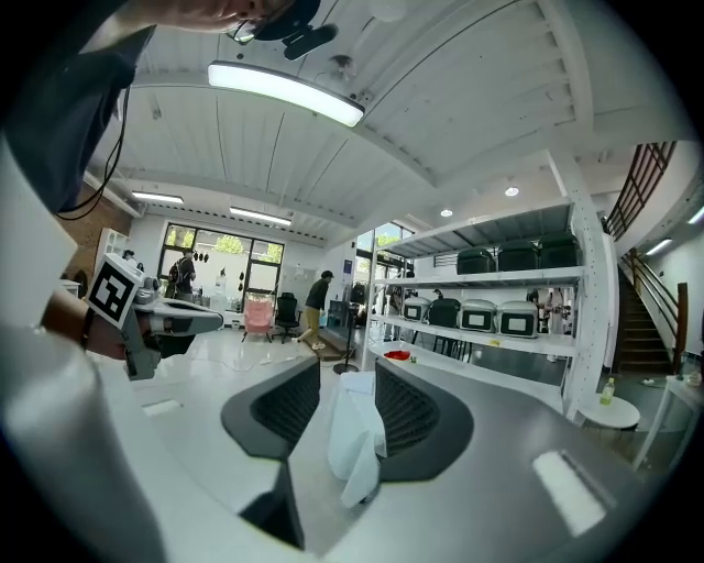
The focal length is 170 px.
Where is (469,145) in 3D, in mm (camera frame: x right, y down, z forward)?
(1294, -1434, 1265)

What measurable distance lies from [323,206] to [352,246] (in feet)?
9.155

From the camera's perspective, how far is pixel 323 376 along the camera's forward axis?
2.265 metres

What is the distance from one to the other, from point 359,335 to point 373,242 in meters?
3.854

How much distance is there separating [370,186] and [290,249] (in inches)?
126.15

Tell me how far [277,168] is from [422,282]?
239.6 centimetres

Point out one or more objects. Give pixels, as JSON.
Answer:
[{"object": "dark staircase", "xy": [639, 329]}]

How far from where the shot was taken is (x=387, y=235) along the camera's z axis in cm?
694.7

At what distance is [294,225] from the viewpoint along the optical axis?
414.1cm

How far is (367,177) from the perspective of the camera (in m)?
2.135

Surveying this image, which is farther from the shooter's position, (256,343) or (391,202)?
(256,343)

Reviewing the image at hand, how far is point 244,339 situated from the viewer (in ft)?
10.433

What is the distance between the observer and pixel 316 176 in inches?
86.05

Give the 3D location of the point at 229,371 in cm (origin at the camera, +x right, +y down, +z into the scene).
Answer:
(-167.2, 129.9, 182.2)

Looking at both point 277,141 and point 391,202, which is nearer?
point 277,141

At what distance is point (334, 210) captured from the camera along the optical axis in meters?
3.181

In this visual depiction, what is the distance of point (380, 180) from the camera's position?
7.128ft

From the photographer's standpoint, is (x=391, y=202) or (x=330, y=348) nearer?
(x=391, y=202)
